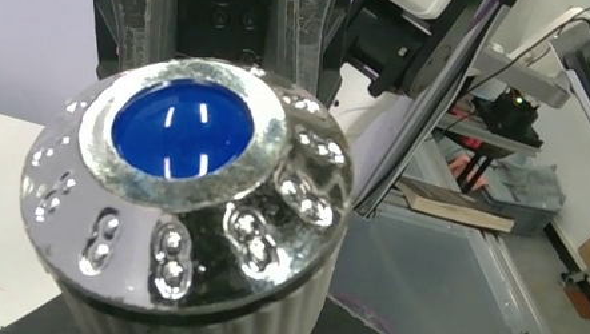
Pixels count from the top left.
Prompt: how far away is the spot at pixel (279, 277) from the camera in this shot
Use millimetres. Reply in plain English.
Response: About 61 millimeters from the camera.

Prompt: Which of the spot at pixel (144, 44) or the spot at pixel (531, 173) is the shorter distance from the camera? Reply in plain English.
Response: The nearer one is the spot at pixel (144, 44).

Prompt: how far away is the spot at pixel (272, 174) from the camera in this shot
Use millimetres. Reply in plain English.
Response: I'd say 66 millimeters.

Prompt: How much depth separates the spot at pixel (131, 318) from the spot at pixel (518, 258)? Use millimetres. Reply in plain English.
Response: 2637 millimeters behind.

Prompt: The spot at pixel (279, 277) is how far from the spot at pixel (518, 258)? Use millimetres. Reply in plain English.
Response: The distance is about 2843 millimeters.

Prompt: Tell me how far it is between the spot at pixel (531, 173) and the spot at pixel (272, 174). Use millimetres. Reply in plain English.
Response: It comes to 3075 millimeters.

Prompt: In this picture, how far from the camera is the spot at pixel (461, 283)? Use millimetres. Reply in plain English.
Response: 953 millimeters.

